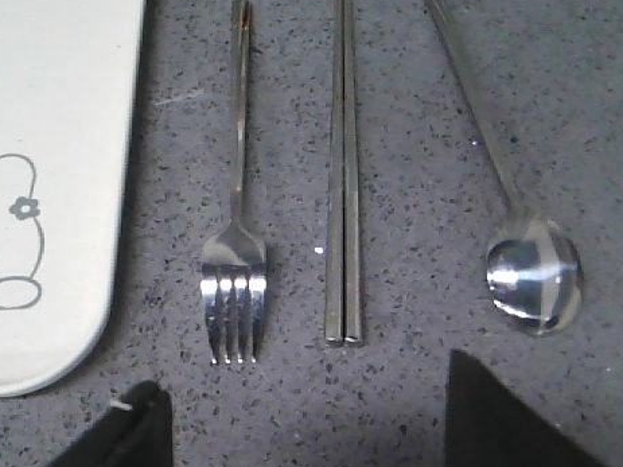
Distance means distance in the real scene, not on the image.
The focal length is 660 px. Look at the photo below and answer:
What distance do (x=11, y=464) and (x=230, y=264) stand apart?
0.330 ft

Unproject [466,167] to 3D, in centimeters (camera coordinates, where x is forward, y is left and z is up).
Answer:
(28.6, -6.6, 2.8)

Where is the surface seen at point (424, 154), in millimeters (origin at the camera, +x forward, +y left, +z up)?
(288, -49, 34)

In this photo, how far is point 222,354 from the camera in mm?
241

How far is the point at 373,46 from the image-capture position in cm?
31.9

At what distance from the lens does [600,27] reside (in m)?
0.33

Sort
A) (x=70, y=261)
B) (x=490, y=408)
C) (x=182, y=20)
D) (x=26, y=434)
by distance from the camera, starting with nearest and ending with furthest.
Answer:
(x=490, y=408) → (x=26, y=434) → (x=70, y=261) → (x=182, y=20)

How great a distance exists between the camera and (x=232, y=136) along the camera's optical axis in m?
0.29

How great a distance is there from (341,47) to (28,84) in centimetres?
14.4

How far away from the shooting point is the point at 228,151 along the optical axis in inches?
11.28

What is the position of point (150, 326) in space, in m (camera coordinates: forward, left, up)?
(0.246, 0.060, -0.035)

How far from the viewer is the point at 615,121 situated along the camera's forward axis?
299 millimetres

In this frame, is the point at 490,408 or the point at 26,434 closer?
the point at 490,408

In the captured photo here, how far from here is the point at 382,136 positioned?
29.2 cm

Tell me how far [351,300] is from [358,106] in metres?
0.10

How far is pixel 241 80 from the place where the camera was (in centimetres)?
30.2

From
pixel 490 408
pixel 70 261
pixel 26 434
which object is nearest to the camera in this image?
pixel 490 408

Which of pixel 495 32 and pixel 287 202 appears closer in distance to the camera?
pixel 287 202

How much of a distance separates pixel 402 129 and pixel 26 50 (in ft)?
0.58

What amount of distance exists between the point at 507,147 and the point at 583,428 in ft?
0.40

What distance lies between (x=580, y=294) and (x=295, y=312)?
0.359ft

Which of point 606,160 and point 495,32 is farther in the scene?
point 495,32

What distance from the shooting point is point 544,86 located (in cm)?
30.9
